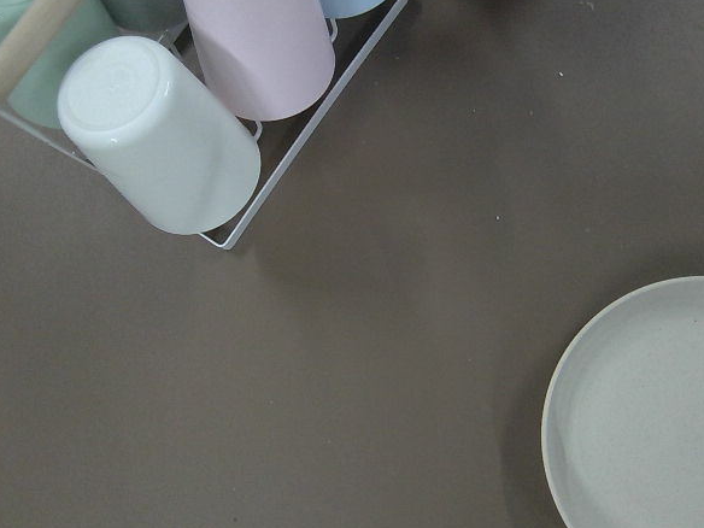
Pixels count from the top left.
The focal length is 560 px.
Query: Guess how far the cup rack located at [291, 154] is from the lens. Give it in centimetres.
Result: 39.4 centimetres
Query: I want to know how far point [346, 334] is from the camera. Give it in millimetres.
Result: 382 millimetres
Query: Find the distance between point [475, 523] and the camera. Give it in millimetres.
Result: 358 millimetres
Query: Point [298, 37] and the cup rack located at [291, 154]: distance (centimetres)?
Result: 12.2 centimetres
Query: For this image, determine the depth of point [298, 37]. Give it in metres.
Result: 0.279 metres
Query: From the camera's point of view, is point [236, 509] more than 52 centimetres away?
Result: no
